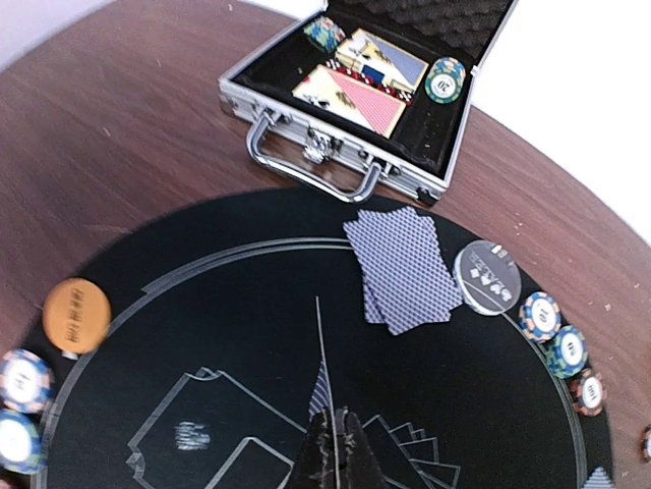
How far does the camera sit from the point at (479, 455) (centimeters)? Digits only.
18.7
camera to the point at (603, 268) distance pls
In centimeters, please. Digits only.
29.6
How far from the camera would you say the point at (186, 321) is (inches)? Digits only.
7.7
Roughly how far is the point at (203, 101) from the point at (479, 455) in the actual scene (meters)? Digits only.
0.365
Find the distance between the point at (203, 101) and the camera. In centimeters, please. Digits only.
28.9
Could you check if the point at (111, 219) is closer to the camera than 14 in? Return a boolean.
True
